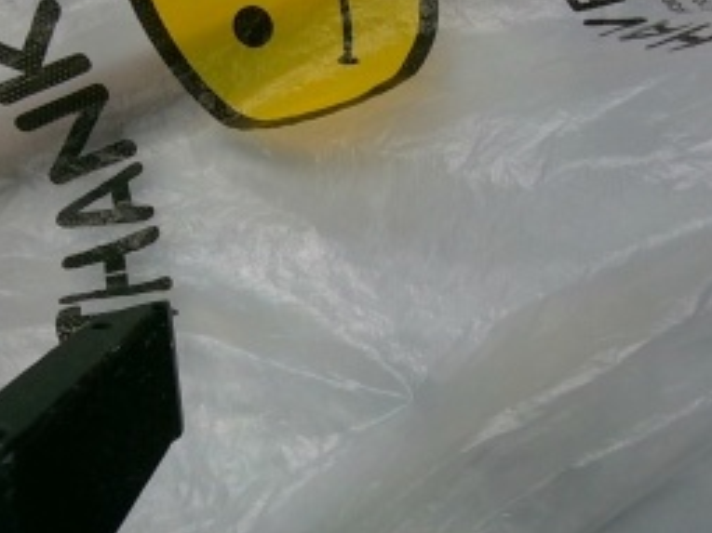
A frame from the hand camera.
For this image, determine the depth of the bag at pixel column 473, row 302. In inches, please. About 6.1 in.
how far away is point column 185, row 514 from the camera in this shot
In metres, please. Roughly 0.137 m from the viewpoint.
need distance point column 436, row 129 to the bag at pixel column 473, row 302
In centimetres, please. Roughly 6.1 cm in a straight line.
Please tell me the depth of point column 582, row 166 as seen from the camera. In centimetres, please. I'd estimate 17.4 cm.
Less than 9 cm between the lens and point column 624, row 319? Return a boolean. False
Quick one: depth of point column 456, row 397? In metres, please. Maybe 0.140 m.
